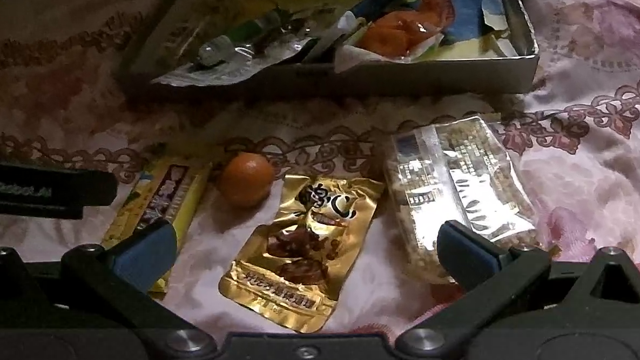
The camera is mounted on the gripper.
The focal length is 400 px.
Operator: On the screen, to get to the small orange fruit at pixel column 247, row 179, which vertical direction does the gold pouch need to take?
Robot: up
Operator: Which direction, right or left, gets the shallow printed box at pixel column 464, row 75 over to the yellow bar?
Robot: left
Operator: If the yellow bar is your reference, is the gold pouch up or down in this image?
Robot: down
Operator: quick one: does the shallow printed box at pixel column 464, row 75 move right or left to get to the small orange fruit at pixel column 247, row 179?
Robot: left
Operator: Toward the gold pouch in the image: is the shallow printed box at pixel column 464, row 75 moved up or down?
Robot: down
Operator: which way does the shallow printed box at pixel column 464, row 75 need to move to get to the gold pouch? left or right?
Robot: left
